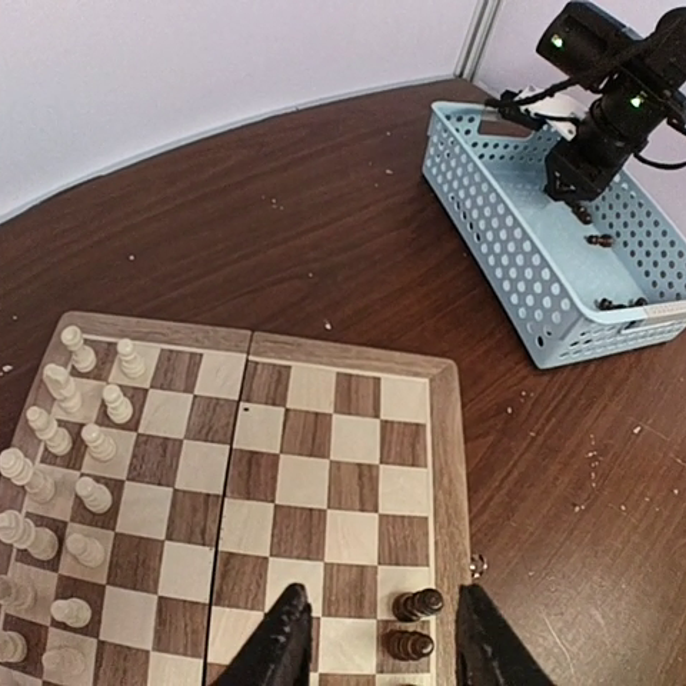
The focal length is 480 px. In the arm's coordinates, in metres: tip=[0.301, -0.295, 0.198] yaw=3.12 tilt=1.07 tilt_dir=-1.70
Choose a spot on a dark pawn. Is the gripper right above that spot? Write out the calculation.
Dark pawn: at (410, 606)
Spot straight below the gripper: (325, 639)
Error right in the picture ≈ 0.039 m
Error up in the picture ≈ 0.017 m
Picture right, in the arm's axes = (cos(yaw), sin(yaw)) = (cos(3.12), sin(3.12)) = (-1.000, 0.022)
Picture up, in the arm's axes = (-sin(yaw), cos(yaw)) = (-0.022, -1.000)
Move = error right × picture right + error up × picture up = 0.039 × (-1.000, 0.022) + 0.017 × (-0.022, -1.000) = (-0.039, -0.016) m
Target = tip + move = (0.301, -0.295) + (-0.039, -0.016) = (0.262, -0.311) m
Distance to move = √((-0.039)² + (-0.016)²) = 0.042 m
Lined up (within 0.02 m)? 0.042 ≥ 0.02, so no
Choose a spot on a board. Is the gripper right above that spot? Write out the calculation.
Board: at (279, 460)
Spot straight below the gripper: (325, 639)
Error right in the picture ≈ -0.032 m
Error up in the picture ≈ 0.099 m
Picture right, in the arm's axes = (cos(yaw), sin(yaw)) = (cos(3.12), sin(3.12)) = (-1.000, 0.022)
Picture up, in the arm's axes = (-sin(yaw), cos(yaw)) = (-0.022, -1.000)
Move = error right × picture right + error up × picture up = -0.032 × (-1.000, 0.022) + 0.099 × (-0.022, -1.000) = (0.030, -0.100) m
Target = tip + move = (0.301, -0.295) + (0.030, -0.100) = (0.331, -0.395) m
Distance to move = √(0.030² + (-0.100)²) = 0.104 m
Lined up (within 0.02 m)? 0.104 ≥ 0.02, so no
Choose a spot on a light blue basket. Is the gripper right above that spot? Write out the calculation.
Light blue basket: at (549, 277)
Spot straight below the gripper: (325, 639)
Error right in the picture ≈ 0.147 m
Error up in the picture ≈ 0.241 m
Picture right, in the arm's axes = (cos(yaw), sin(yaw)) = (cos(3.12), sin(3.12)) = (-1.000, 0.022)
Picture up, in the arm's axes = (-sin(yaw), cos(yaw)) = (-0.022, -1.000)
Move = error right × picture right + error up × picture up = 0.147 × (-1.000, 0.022) + 0.241 × (-0.022, -1.000) = (-0.152, -0.238) m
Target = tip + move = (0.301, -0.295) + (-0.152, -0.238) = (0.149, -0.533) m
Distance to move = √((-0.152)² + (-0.238)²) = 0.282 m
Lined up (within 0.02 m)? 0.282 ≥ 0.02, so no
